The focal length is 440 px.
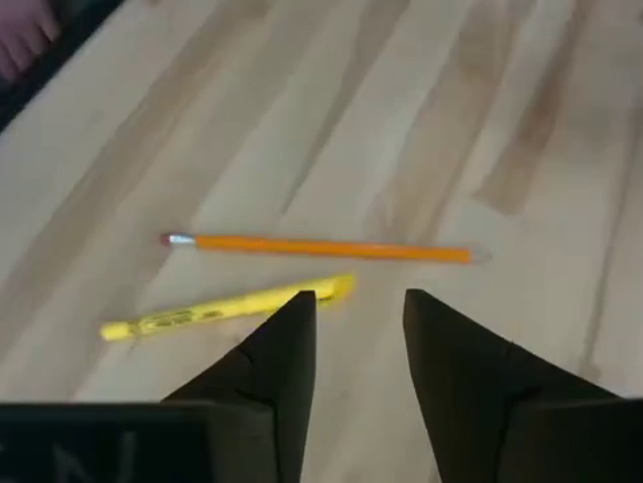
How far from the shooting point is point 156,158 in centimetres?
27.0

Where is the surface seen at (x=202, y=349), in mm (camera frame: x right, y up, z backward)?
(-62, -56, -229)

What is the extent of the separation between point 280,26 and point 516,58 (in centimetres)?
17.2

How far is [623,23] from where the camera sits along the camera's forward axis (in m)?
0.328

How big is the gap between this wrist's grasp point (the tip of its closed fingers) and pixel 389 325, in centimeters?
13.4

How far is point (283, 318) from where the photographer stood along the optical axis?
87 mm

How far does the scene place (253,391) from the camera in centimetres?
6.1

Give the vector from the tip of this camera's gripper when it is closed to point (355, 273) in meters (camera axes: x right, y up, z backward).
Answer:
(0.007, 0.000, -0.138)

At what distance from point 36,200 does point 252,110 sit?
0.140 m

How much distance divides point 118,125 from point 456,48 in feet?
0.782

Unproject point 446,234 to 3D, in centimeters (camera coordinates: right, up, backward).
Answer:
(7.5, 0.4, -25.9)

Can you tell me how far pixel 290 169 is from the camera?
0.889 feet

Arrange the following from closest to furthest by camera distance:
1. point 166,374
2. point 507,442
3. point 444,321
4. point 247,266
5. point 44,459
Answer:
point 44,459 → point 507,442 → point 444,321 → point 166,374 → point 247,266

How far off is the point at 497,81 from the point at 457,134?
58mm

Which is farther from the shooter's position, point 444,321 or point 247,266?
point 247,266

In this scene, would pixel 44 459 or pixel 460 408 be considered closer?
pixel 44 459

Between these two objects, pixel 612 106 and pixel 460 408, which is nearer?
pixel 460 408

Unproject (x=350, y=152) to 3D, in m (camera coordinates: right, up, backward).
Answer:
(0.018, 0.057, -0.277)

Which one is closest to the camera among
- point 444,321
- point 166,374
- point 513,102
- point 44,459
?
point 44,459

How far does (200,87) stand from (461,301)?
8.44 inches

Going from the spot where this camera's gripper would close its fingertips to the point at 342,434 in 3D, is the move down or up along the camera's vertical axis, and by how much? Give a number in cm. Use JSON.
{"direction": "down", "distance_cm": 7.8}

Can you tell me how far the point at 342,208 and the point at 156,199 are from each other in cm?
11.1

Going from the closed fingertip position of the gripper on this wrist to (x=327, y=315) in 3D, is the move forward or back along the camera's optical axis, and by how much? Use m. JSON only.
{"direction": "forward", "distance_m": 0.129}

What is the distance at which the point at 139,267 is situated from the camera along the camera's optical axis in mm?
244

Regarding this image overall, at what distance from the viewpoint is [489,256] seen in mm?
254

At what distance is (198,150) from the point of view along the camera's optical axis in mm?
273

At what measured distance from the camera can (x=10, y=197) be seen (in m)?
0.257
